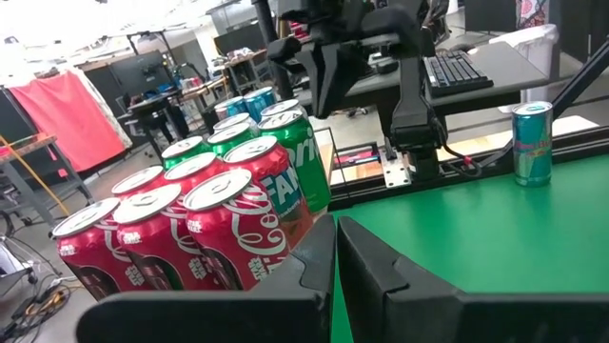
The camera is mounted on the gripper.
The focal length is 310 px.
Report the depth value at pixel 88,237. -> 0.245m
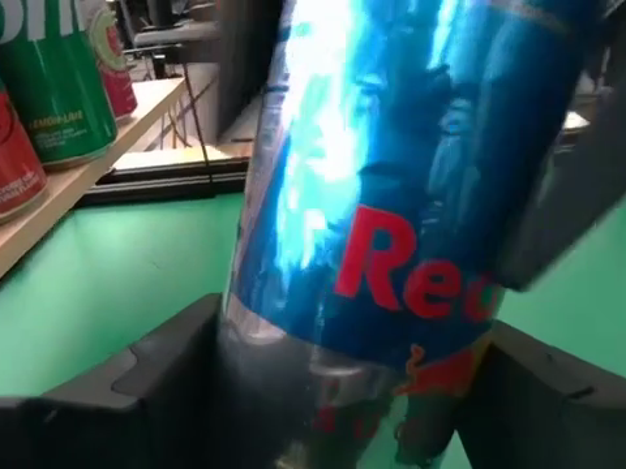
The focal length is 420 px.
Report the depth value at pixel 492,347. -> 0.077m
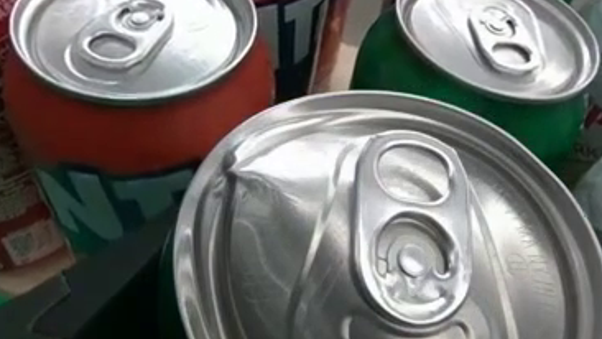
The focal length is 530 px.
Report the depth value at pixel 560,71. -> 0.134m
